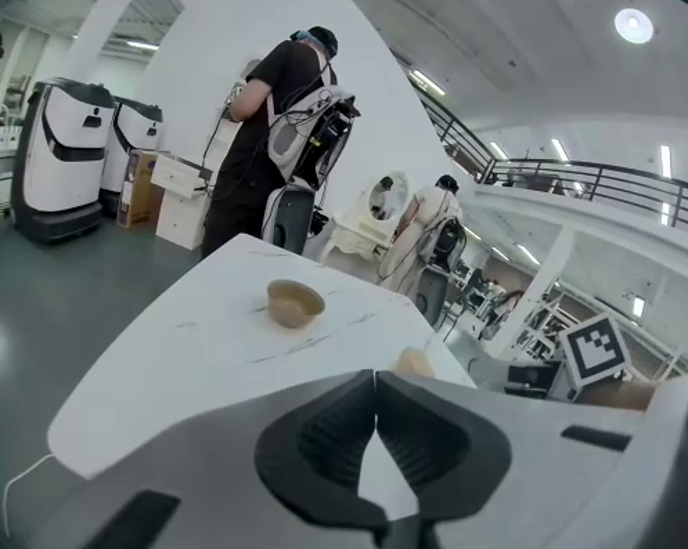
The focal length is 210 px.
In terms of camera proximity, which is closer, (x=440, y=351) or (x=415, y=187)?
(x=440, y=351)

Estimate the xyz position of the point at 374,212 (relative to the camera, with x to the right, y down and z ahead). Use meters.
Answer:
(0.366, -0.775, 2.499)

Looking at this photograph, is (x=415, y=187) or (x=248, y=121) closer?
(x=248, y=121)

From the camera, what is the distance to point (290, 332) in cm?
37.6

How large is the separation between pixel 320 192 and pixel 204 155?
1.265 m

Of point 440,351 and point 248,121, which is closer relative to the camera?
point 440,351

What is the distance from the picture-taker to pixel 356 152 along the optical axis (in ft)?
7.023

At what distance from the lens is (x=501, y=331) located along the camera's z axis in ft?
9.005

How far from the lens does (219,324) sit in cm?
31.3

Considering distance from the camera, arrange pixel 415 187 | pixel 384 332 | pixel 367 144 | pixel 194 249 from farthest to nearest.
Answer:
pixel 415 187
pixel 367 144
pixel 194 249
pixel 384 332

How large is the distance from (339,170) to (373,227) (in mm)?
770

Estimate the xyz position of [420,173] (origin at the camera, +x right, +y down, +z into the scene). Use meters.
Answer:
(0.959, -1.322, 2.420)

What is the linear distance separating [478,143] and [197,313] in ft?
19.100

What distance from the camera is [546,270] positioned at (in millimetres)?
2340

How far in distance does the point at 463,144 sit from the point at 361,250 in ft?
14.439

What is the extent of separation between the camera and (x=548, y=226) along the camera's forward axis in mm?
2736

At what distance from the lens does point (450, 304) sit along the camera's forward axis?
2.765 metres

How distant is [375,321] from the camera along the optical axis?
55.6 cm

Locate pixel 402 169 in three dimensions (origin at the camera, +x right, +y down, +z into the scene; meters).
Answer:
(0.693, -1.313, 2.346)

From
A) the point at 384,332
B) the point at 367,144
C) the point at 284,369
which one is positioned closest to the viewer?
the point at 284,369

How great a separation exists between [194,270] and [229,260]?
104 millimetres

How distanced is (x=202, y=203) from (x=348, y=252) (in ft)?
4.705

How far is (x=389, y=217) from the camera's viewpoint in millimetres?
2561
